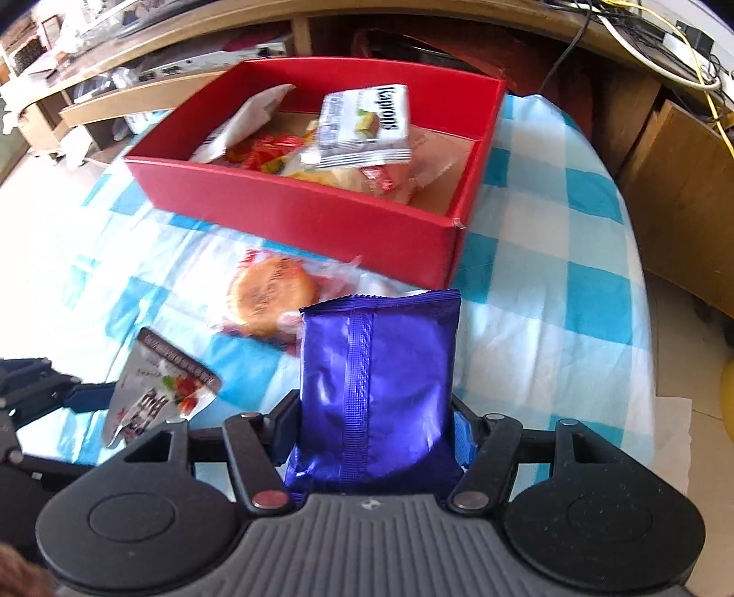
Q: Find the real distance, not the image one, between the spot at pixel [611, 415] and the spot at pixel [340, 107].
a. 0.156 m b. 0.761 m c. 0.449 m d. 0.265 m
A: d
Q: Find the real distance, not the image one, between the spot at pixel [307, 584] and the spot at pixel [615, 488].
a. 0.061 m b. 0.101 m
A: a
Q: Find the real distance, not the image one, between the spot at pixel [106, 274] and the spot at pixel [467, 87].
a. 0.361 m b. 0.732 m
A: a
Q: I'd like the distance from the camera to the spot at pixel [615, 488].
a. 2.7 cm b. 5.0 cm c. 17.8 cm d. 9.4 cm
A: b
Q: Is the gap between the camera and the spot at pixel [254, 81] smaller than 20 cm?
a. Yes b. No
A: b
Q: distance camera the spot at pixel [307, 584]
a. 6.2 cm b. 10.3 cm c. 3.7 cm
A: c
